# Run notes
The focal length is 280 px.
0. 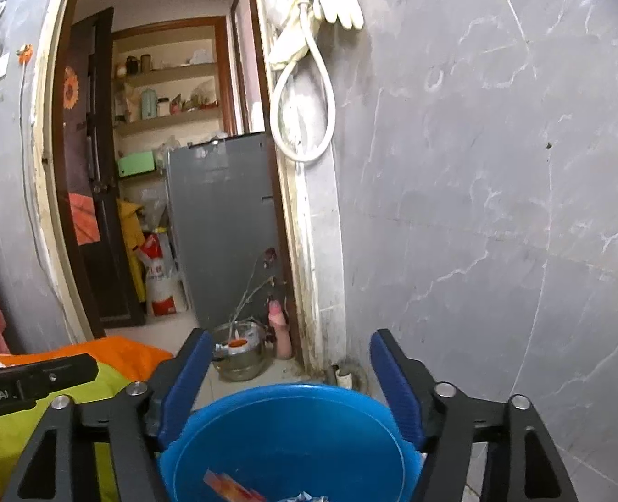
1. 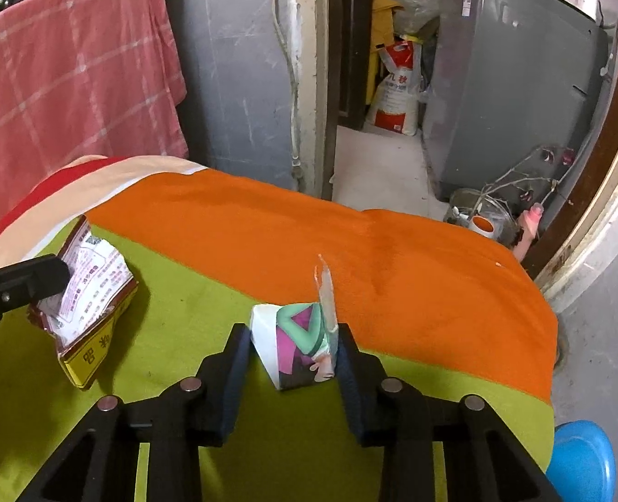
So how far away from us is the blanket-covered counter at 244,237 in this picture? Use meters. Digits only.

0.152

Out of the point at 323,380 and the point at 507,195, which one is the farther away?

point at 507,195

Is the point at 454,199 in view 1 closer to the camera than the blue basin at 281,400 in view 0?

No.

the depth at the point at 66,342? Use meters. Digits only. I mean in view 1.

0.078

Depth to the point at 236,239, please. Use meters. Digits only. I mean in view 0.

1.098

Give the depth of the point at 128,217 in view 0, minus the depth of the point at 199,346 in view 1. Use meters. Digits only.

1.234

